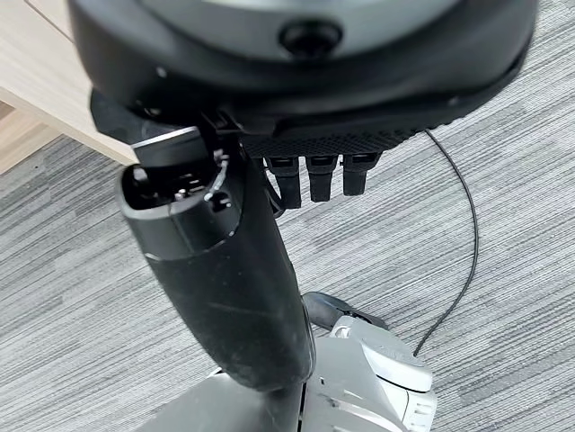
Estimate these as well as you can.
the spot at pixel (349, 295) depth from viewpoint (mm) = 615
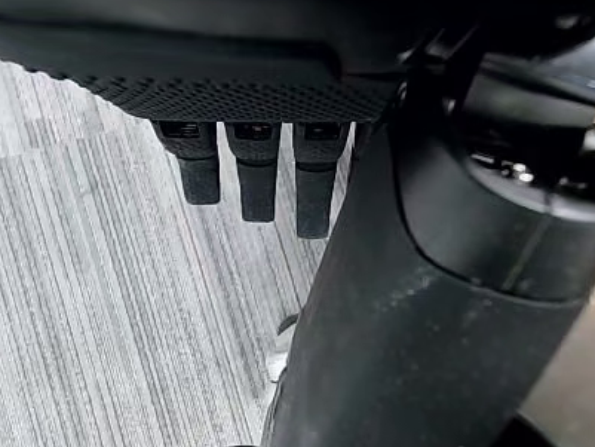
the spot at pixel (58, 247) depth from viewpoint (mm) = 617
